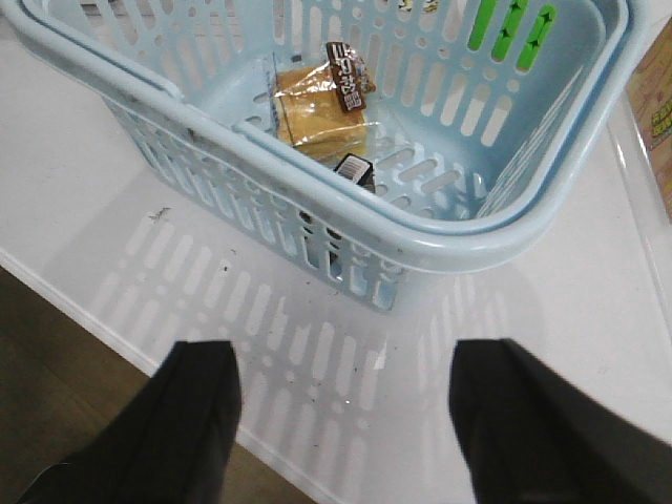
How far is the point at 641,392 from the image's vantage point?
0.37m

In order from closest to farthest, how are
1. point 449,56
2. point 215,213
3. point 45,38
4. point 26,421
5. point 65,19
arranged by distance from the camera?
point 45,38 → point 65,19 → point 449,56 → point 215,213 → point 26,421

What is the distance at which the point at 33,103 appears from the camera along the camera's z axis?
0.47m

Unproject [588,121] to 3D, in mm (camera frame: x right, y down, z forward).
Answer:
(118, -55, 241)

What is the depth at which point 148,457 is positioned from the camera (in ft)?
0.26

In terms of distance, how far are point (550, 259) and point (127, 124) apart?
332mm

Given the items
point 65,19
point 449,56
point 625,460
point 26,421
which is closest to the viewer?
point 625,460

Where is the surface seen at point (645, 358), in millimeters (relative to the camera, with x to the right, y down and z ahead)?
(227, 86, 379)

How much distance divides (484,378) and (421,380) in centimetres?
28.2

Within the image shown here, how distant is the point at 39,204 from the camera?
0.42m

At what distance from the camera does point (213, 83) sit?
1.510 feet

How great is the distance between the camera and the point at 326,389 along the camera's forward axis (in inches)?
14.27

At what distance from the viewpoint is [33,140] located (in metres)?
0.45

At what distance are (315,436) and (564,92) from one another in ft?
0.88

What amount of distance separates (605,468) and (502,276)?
351 mm

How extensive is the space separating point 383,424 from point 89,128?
0.35 meters

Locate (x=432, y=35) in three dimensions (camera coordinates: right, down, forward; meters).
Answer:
(0.073, -0.150, 0.382)

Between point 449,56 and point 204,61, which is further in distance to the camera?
point 204,61

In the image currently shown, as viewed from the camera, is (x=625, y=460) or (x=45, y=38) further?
(x=45, y=38)

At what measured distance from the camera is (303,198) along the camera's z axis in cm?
22.5

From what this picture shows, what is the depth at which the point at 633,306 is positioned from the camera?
398 mm

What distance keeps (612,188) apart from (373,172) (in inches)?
8.75

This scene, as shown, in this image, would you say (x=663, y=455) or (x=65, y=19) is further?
(x=65, y=19)
